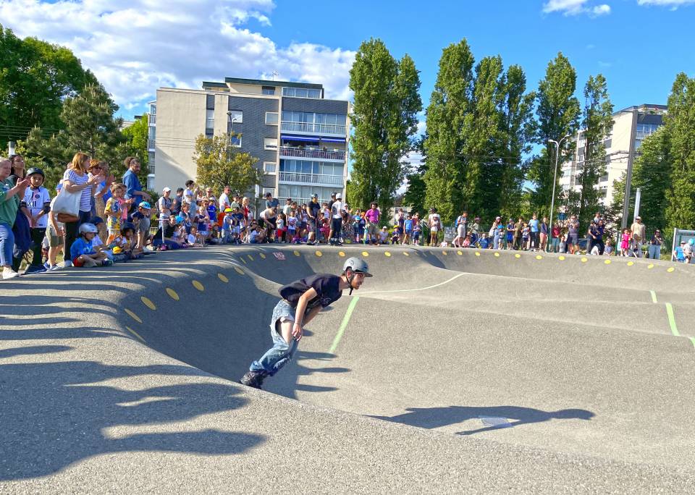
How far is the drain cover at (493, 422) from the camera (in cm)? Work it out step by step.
Endpoints: (480, 421), (511, 423)
Real size ≈ 36.3 cm
Size in pixels = √((511 − 480)² + (423 − 421)²) = 31 px
Focal length ≈ 500 px
Depth = focal length × real size / size in pixels = 500 × 36.3 / 31 = 585.5 cm
